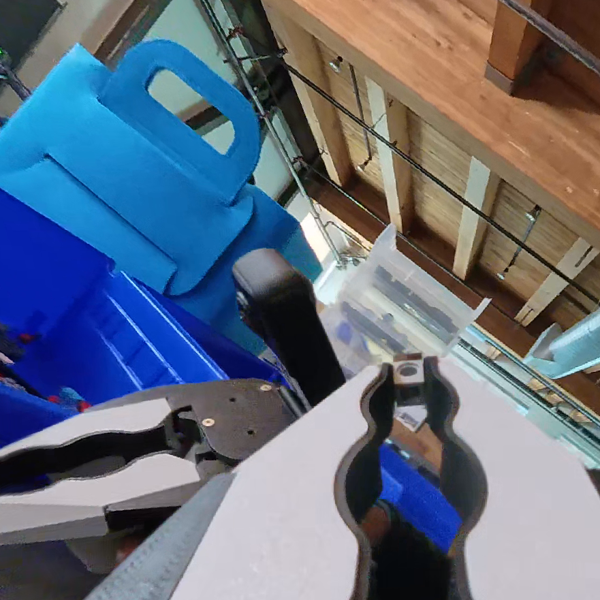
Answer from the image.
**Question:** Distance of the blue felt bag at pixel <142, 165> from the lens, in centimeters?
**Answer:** Approximately 69.1 centimeters

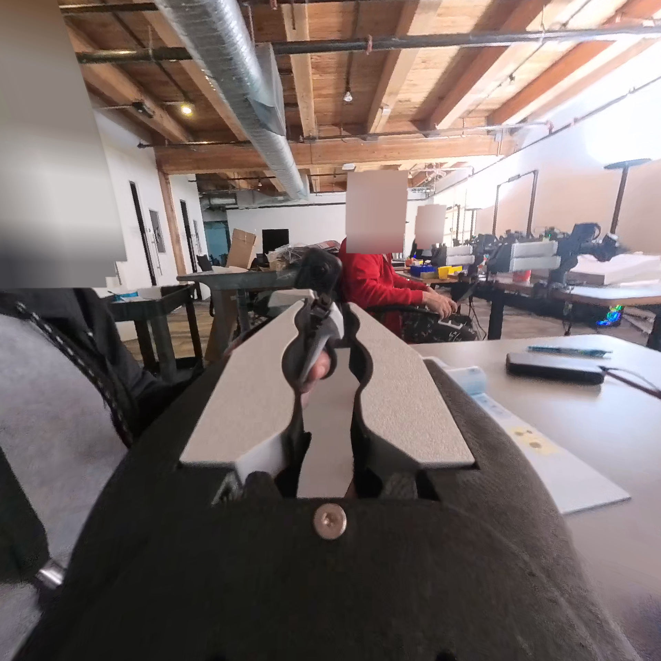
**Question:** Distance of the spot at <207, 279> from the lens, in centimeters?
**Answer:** Approximately 188.2 centimeters

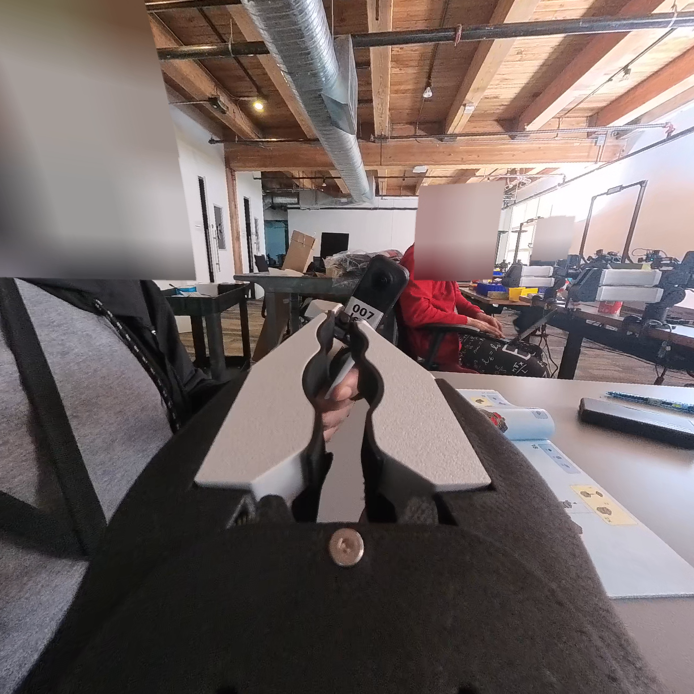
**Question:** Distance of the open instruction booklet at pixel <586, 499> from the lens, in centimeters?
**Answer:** Approximately 31.1 centimeters

